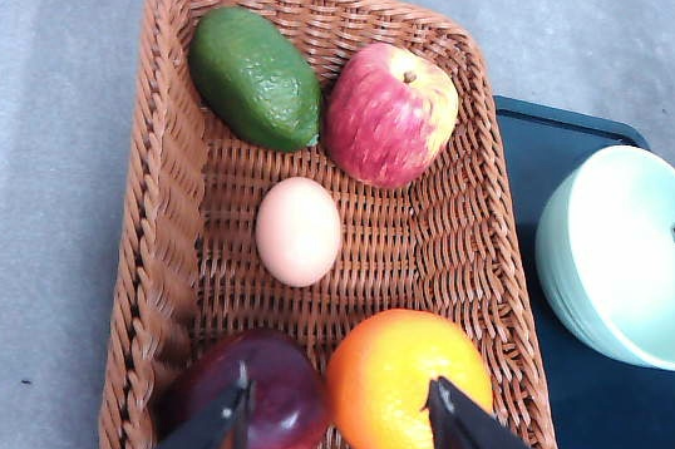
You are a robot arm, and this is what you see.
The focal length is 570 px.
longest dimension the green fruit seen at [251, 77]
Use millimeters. 84 millimeters.
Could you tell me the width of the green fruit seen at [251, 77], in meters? 0.054 meters.
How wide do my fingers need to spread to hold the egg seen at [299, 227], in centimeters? 4.2 centimeters.
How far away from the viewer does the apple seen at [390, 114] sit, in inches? 11.5 inches.
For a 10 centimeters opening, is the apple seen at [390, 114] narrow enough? Yes.
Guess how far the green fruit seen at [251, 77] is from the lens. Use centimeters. 29.0 centimeters.
